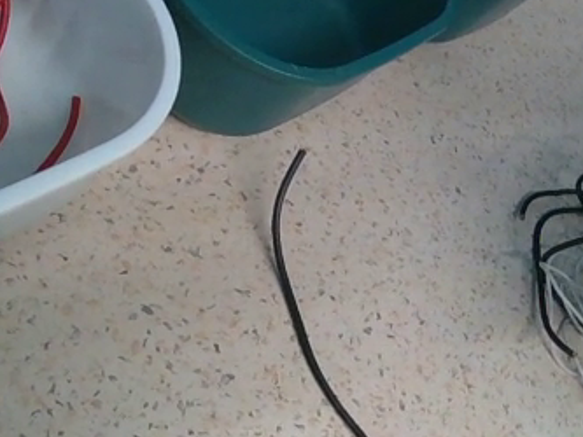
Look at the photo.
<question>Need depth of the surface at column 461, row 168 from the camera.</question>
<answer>37.3 centimeters.</answer>
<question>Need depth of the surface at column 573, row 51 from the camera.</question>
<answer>50.2 centimeters.</answer>
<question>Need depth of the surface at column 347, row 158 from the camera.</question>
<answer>33.1 centimeters.</answer>
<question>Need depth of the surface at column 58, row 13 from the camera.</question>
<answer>25.2 centimeters.</answer>
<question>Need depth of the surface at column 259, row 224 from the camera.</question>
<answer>28.8 centimeters.</answer>
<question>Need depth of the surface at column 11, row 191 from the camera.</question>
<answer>17.1 centimeters.</answer>
